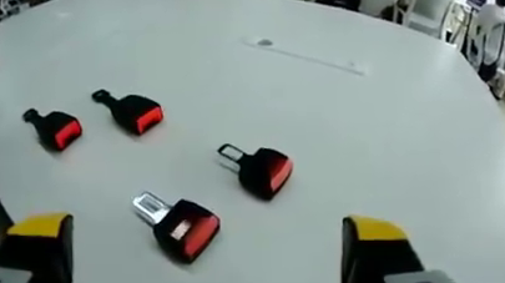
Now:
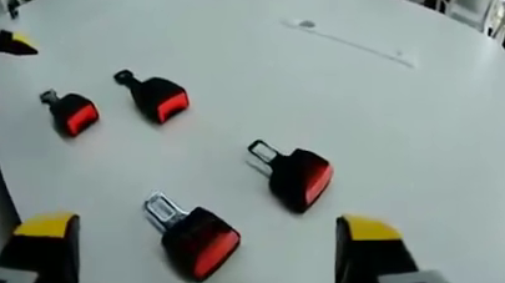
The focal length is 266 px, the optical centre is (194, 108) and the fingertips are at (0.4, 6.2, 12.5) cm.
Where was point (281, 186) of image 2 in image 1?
[249, 179]
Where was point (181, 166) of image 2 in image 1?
[161, 169]
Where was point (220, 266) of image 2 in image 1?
[205, 247]
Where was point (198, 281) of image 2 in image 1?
[187, 262]
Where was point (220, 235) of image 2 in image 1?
[203, 220]
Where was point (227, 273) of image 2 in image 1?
[211, 254]
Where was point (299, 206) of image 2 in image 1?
[267, 194]
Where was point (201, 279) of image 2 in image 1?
[189, 261]
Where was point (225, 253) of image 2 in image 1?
[208, 236]
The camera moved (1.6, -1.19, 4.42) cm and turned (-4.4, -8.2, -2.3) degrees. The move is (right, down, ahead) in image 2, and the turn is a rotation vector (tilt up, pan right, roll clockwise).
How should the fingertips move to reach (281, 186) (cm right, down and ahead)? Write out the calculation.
Same point in image 1: (249, 179)
Lens distortion: too large to triangulate
Estimated depth ≈ 22.3 cm
Right of the camera ≈ 7.8 cm
Down from the camera ≈ 7.0 cm
Offset = (right, down, depth) - fingertips = (7.8, 7.0, 22.3) - (0.4, 6.2, 12.5) = (7.4, 0.8, 9.8) cm
Between the fingers? no
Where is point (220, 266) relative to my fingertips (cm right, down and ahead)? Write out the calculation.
Same point in image 1: (205, 247)
Lens distortion: too large to triangulate
Estimated depth ≈ 18.2 cm
Right of the camera ≈ 2.0 cm
Down from the camera ≈ 12.4 cm
Offset = (right, down, depth) - fingertips = (2.0, 12.4, 18.2) - (0.4, 6.2, 12.5) = (1.6, 6.2, 5.7) cm
Between the fingers? no
